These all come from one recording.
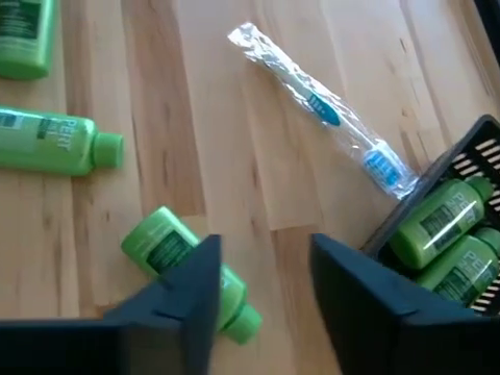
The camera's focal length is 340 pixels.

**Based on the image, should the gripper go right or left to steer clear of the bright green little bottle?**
Right.

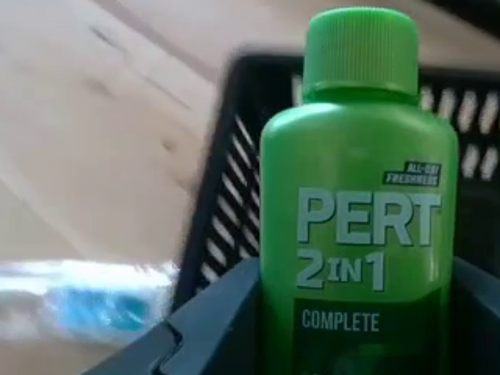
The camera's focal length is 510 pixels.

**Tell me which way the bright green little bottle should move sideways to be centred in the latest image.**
Left.

